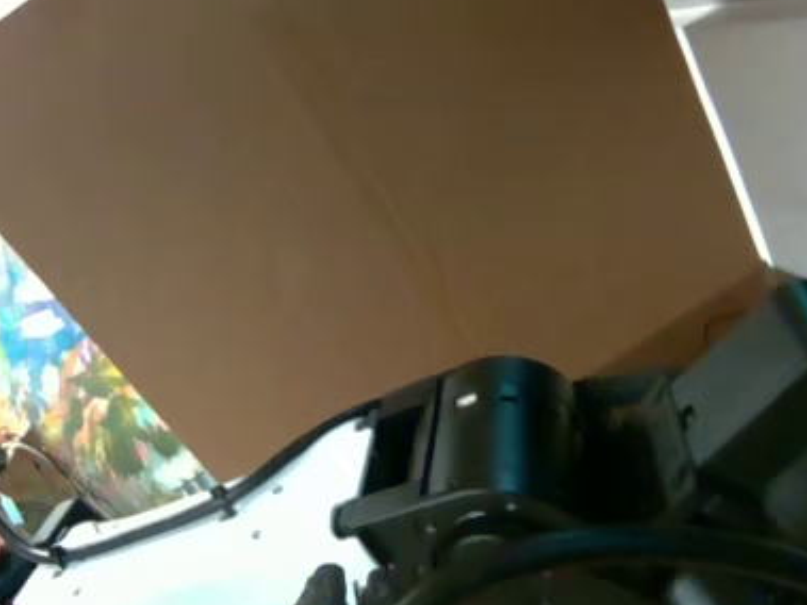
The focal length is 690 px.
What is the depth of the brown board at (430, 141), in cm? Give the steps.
Real size ~ 83.1 cm
Endpoints: (26, 259), (684, 67)
Size in pixels = sqrt((684 - 26)**2 + (259 - 67)**2) = 685 px
Depth = focal length * real size / size in pixels = 690 * 83.1 / 685 = 83.7 cm
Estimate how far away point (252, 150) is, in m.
0.80
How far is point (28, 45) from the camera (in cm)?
72.6
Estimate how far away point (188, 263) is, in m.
0.85
